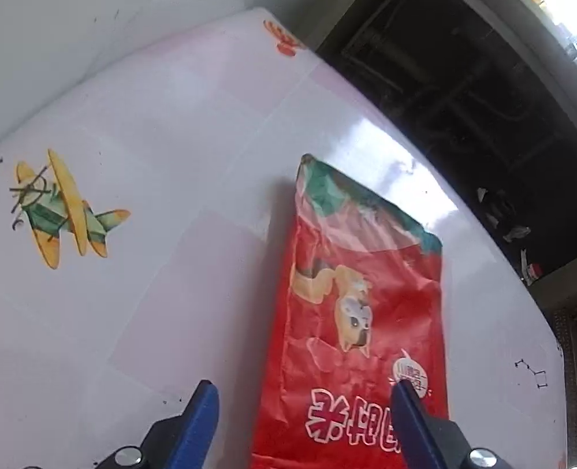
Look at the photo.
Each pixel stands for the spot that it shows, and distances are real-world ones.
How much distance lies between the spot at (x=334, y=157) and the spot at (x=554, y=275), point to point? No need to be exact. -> That's roughly 961 millimeters.
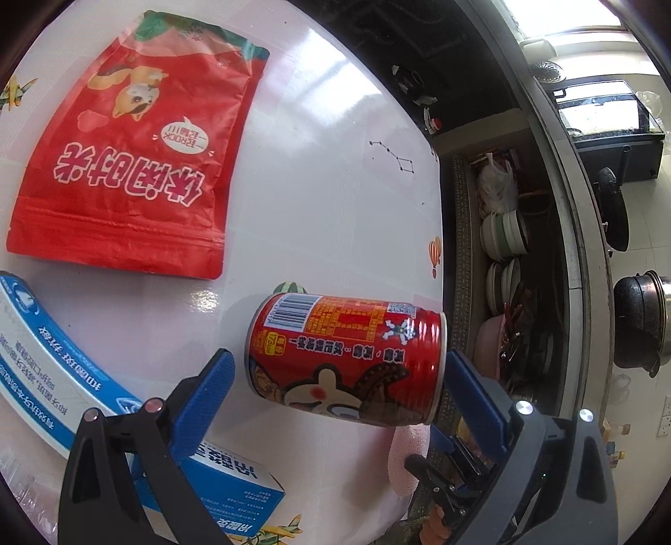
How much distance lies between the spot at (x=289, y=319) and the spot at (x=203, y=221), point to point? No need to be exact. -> That's roughly 76 millimeters.
